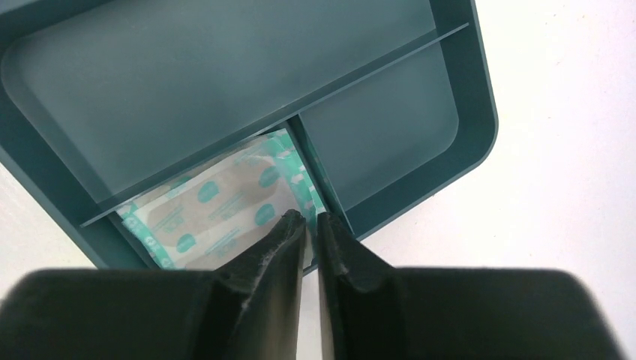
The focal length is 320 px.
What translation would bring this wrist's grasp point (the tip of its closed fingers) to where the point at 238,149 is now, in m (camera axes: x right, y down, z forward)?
(-0.035, -0.032, 0.007)

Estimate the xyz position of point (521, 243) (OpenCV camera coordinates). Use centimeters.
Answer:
(17.3, 5.4, 26.9)

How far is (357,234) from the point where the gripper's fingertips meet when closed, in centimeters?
4.0

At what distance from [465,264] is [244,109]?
0.204 metres

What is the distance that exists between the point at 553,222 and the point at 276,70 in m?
0.269

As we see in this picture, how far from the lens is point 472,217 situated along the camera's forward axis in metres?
0.241

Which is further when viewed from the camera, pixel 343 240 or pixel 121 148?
pixel 121 148

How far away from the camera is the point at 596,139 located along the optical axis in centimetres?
26.7

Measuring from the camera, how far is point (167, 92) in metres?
0.150

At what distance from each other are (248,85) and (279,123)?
0.95 inches

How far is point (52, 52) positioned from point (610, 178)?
0.408 meters

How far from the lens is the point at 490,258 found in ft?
0.854

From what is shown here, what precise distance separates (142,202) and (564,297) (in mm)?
158

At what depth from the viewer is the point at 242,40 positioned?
15.5 centimetres

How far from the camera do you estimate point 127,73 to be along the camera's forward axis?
0.467 feet

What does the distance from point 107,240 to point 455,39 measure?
0.205m

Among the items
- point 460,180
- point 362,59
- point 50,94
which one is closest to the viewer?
point 50,94

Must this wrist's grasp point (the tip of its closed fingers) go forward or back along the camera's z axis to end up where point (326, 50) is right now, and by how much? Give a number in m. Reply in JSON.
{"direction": "forward", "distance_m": 0.020}

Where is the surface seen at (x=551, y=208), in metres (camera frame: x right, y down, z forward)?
(0.200, 0.026, 0.271)

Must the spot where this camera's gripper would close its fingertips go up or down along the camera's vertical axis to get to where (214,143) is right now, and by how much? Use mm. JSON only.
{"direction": "up", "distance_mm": 36}

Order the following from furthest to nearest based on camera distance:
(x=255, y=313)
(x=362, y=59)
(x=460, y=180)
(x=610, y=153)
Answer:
(x=610, y=153), (x=460, y=180), (x=362, y=59), (x=255, y=313)

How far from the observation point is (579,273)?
1.026 ft

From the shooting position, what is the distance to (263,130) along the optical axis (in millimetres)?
158

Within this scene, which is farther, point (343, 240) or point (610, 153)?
point (610, 153)

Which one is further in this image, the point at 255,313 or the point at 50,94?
the point at 50,94

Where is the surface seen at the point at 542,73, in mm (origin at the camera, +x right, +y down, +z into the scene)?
(161, -75, 227)

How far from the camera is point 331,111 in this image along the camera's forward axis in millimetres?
180
